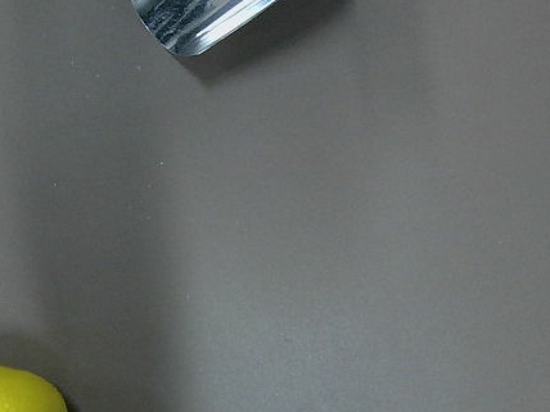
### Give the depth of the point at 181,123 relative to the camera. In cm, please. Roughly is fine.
I'd say 38 centimetres.

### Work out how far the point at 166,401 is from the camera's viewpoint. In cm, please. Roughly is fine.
Close to 39 centimetres.

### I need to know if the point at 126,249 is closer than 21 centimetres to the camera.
Nope

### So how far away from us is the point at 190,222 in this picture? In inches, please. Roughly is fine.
I'd say 15 inches.

